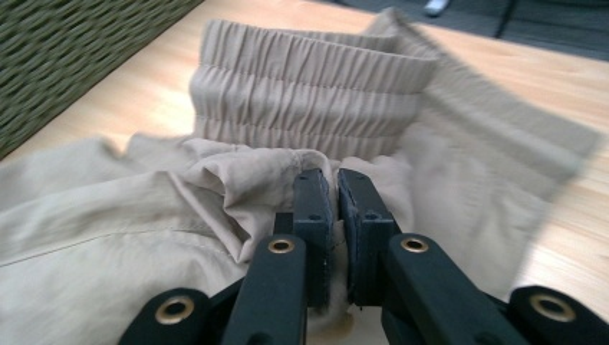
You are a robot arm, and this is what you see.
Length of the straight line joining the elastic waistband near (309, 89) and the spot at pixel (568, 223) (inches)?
7.3in
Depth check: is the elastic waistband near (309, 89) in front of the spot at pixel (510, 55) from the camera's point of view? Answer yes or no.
Yes.
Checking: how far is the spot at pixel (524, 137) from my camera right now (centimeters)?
The depth is 22.0cm.
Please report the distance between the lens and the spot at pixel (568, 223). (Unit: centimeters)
Looks like 19.9cm.
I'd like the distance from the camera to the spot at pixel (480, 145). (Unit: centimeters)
Around 22.8cm.
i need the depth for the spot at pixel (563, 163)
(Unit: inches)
Somewhere near 8.3in.
